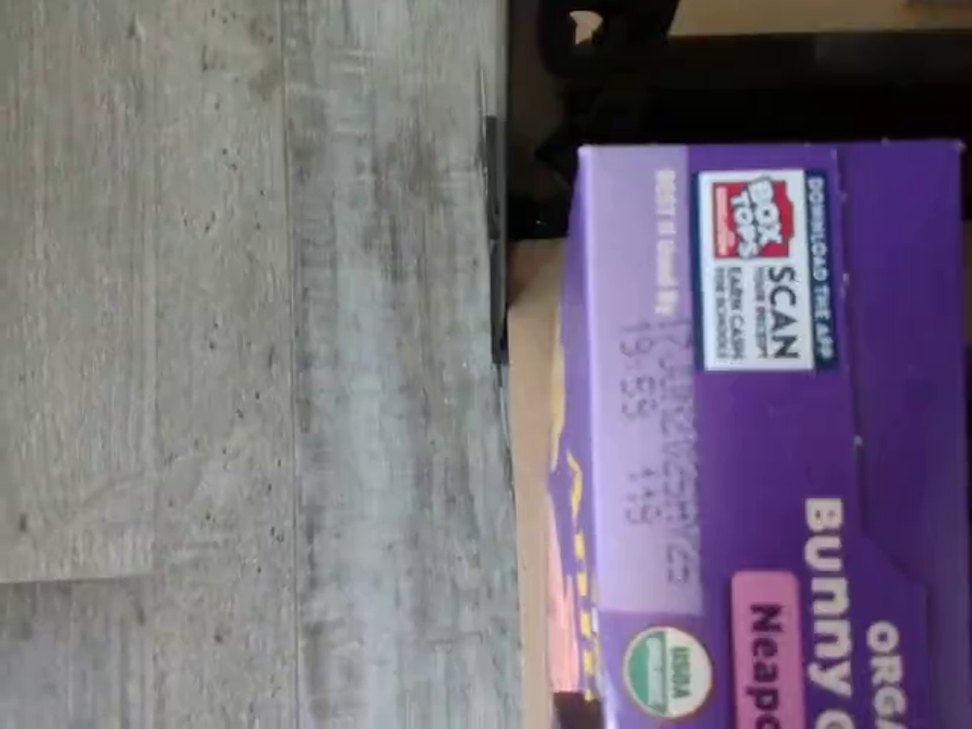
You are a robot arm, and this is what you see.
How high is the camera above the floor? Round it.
About 38 centimeters
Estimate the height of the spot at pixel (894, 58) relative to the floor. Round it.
About 14 centimeters
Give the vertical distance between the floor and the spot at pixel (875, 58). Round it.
About 14 centimeters
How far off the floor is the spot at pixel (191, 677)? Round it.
About 0 centimeters
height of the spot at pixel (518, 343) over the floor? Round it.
About 7 centimeters
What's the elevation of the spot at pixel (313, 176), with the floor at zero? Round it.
About 0 centimeters
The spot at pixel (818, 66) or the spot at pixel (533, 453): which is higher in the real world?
The spot at pixel (818, 66)
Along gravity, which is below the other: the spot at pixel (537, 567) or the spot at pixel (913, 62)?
The spot at pixel (537, 567)
